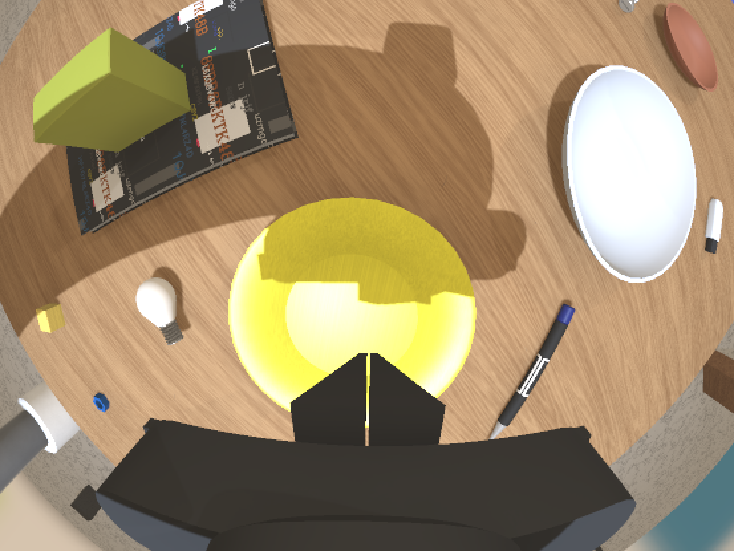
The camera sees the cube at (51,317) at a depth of 17.7 centimetres.
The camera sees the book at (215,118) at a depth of 15.0 centimetres.
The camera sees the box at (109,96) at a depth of 9.1 centimetres.
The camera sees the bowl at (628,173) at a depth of 16.5 centimetres.
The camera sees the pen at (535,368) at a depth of 19.4 centimetres.
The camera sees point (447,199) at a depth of 17.6 centimetres.
